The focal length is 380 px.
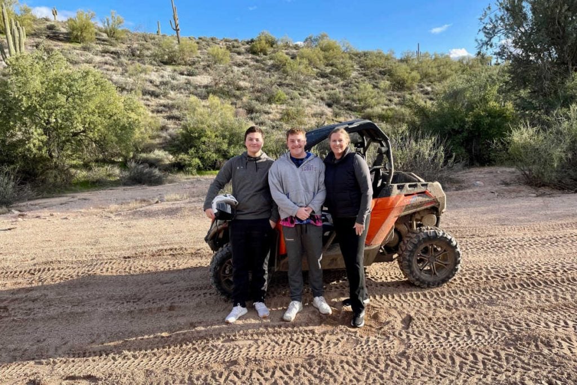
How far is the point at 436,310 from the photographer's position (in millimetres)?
3627

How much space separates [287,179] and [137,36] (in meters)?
47.1

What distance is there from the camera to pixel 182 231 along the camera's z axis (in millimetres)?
7383

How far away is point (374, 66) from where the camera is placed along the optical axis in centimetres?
4347

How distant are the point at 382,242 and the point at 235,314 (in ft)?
5.58

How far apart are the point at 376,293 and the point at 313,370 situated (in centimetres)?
147

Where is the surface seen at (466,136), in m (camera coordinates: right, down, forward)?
(7.32, -2.32, 15.44)

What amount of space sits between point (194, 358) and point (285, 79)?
34.8 m

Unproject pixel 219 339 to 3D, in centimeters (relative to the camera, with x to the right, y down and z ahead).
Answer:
(-62, 131, 335)

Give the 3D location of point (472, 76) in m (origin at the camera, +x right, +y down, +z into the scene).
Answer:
(10.91, -6.85, 22.25)

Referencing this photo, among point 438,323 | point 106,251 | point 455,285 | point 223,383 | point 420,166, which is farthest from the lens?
point 420,166

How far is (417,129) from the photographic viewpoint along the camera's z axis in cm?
1691

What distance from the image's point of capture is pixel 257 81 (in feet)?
107

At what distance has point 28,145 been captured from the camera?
44.0 feet

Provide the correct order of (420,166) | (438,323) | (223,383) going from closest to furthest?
(223,383) → (438,323) → (420,166)

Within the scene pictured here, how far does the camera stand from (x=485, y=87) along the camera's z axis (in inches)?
723

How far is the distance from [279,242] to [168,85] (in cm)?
2886

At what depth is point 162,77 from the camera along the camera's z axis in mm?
31594

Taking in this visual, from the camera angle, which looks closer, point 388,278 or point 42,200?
point 388,278

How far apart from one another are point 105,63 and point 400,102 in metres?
25.9

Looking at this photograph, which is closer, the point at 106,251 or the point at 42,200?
the point at 106,251

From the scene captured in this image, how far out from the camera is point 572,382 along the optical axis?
2.53 m
